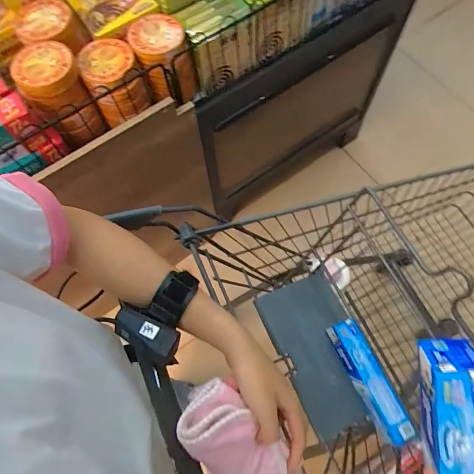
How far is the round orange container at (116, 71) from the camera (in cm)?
72.0
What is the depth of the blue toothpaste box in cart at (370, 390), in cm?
61.2
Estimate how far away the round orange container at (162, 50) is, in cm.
76.3
